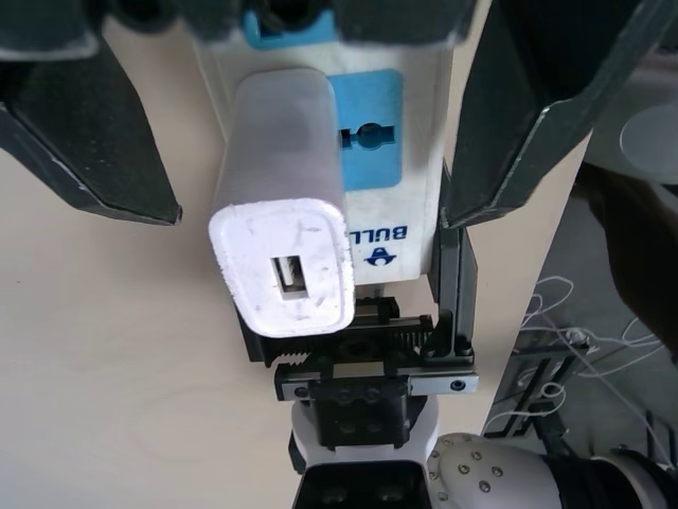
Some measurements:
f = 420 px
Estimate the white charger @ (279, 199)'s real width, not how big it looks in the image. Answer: 1.0 inches.
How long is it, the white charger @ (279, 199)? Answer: 2.5 inches.
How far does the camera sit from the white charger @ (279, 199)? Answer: 3.2 inches.
